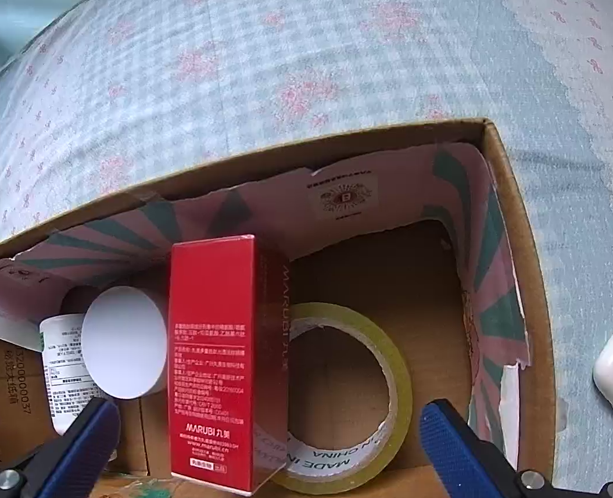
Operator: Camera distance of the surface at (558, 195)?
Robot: 0.186 m
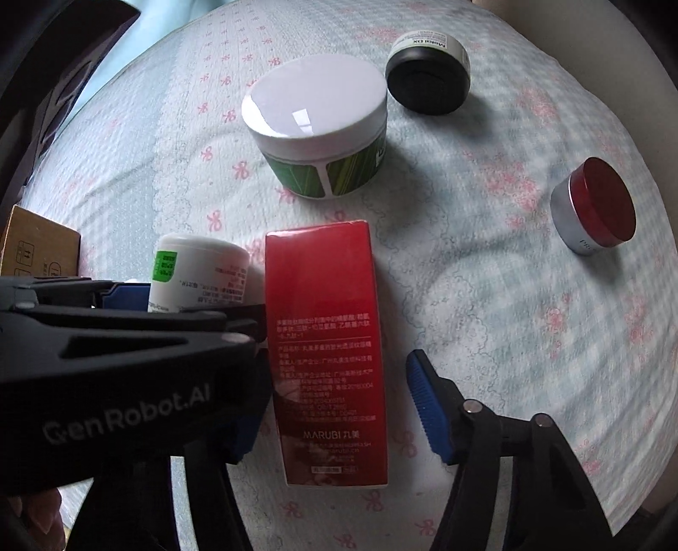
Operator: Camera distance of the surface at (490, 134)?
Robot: 0.126 m
